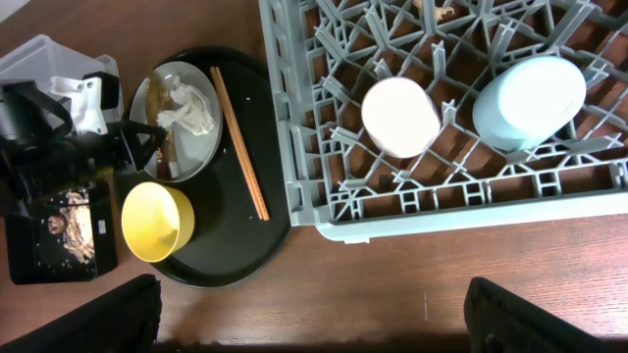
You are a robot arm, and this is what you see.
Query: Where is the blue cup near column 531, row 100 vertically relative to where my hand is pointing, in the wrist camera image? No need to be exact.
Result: Up 24 millimeters.
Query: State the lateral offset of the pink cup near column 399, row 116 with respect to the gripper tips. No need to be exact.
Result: Right 76 millimeters.
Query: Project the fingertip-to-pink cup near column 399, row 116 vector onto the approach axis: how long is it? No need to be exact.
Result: Approx. 202 millimeters.
